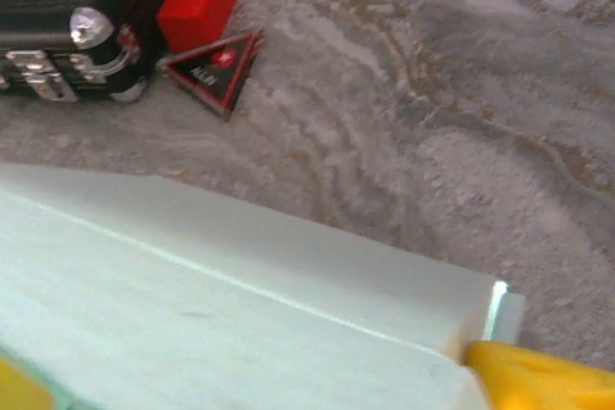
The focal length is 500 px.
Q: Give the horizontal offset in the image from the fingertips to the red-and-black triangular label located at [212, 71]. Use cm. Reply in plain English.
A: With respect to the gripper tips, the lateral displacement of the red-and-black triangular label located at [212, 71] is 2 centimetres left.
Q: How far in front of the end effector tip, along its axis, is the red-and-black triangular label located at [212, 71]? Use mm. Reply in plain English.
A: The approach depth from the fingertips to the red-and-black triangular label located at [212, 71] is about 225 millimetres.
